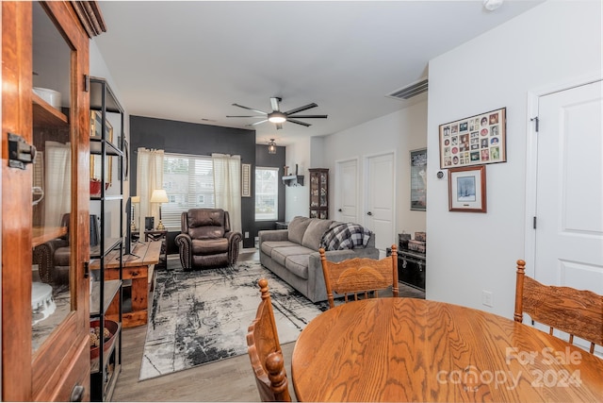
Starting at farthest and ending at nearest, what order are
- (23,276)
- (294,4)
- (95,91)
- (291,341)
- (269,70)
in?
(269,70)
(291,341)
(294,4)
(95,91)
(23,276)

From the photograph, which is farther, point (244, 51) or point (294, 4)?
point (244, 51)

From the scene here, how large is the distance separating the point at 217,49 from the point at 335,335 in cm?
280

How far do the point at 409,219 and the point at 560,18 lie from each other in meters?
3.06

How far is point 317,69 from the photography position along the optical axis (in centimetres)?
318

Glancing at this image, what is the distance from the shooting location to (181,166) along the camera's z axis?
579cm

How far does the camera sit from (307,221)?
4934 millimetres

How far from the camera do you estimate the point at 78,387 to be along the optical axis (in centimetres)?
94

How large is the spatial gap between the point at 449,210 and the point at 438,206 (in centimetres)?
15

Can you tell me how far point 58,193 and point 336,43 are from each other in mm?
2507

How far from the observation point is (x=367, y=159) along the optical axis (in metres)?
5.55

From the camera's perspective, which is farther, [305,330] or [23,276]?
[305,330]

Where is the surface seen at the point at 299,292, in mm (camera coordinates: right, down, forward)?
(-31, 1181, 3652)

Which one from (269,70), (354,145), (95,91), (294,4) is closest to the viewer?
(95,91)

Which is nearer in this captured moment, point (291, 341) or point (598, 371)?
point (598, 371)

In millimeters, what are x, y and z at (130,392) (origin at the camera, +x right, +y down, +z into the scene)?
(-1104, 1228, 1806)

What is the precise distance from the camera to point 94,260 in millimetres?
1608

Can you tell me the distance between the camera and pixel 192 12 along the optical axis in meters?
2.20

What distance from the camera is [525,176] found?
7.20ft

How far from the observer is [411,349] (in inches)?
38.1

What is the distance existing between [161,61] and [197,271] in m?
3.13

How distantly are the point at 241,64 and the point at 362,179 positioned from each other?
10.9 ft

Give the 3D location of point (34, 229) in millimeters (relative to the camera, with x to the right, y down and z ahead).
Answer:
(-742, 79, 777)
